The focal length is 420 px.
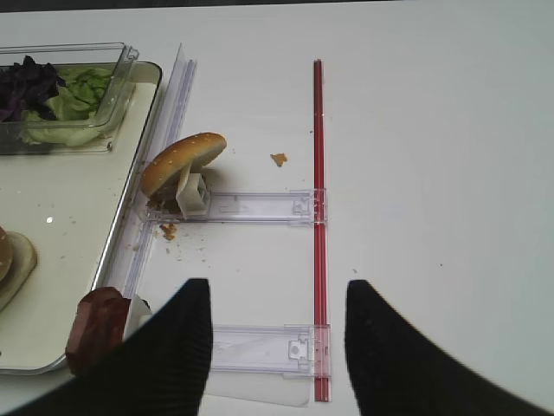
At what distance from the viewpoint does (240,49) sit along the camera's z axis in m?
0.572

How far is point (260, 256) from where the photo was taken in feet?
1.251

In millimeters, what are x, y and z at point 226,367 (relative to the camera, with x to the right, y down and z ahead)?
(-12, 39, 96)

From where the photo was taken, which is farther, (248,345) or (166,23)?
(166,23)

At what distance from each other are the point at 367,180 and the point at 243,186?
0.125m

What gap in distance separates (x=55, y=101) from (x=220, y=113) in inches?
7.31

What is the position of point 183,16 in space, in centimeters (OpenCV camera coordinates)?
(-14.0, -26.2, 62.6)

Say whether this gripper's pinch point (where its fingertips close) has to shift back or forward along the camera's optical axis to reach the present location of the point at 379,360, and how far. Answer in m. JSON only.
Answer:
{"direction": "back", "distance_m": 0.041}

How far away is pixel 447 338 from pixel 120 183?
337 mm

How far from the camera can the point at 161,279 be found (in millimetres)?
373

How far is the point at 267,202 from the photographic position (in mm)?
416

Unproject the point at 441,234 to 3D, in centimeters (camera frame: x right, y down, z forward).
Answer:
(14.7, 3.6, 38.4)

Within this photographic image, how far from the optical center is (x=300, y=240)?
388mm

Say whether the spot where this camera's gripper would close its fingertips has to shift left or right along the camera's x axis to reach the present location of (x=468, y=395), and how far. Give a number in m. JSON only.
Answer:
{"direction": "right", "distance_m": 0.030}

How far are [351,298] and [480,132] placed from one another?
0.415m

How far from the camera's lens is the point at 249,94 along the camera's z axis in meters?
0.515

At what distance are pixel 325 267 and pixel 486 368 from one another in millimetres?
141

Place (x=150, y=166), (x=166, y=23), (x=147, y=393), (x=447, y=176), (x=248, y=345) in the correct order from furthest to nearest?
1. (x=166, y=23)
2. (x=447, y=176)
3. (x=150, y=166)
4. (x=248, y=345)
5. (x=147, y=393)

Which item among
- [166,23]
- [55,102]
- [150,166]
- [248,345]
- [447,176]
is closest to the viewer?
[248,345]

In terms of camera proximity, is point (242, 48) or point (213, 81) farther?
point (242, 48)

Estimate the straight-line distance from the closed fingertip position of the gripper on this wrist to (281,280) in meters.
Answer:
0.250

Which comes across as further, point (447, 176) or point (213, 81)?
point (213, 81)

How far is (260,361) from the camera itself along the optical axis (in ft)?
1.070

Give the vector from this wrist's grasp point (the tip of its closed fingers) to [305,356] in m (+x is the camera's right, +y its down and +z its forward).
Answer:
(0.021, 0.091, 0.207)

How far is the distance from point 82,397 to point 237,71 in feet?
1.688

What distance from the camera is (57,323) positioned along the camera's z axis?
1.158 feet

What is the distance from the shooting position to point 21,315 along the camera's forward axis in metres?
0.357
